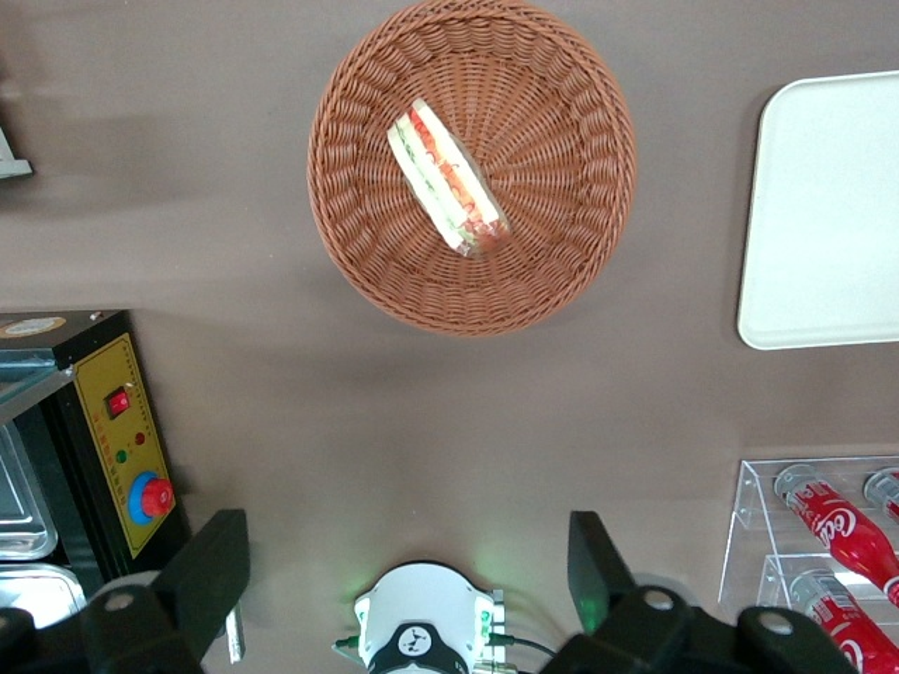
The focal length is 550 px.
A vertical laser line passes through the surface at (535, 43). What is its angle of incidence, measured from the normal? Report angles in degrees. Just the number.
66
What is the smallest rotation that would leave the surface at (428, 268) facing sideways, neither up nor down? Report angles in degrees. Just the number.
86
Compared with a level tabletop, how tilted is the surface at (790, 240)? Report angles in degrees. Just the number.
0
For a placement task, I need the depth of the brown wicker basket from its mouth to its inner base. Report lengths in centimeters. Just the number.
4
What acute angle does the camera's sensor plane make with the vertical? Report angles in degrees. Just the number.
69
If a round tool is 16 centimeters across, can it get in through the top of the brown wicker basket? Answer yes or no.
yes
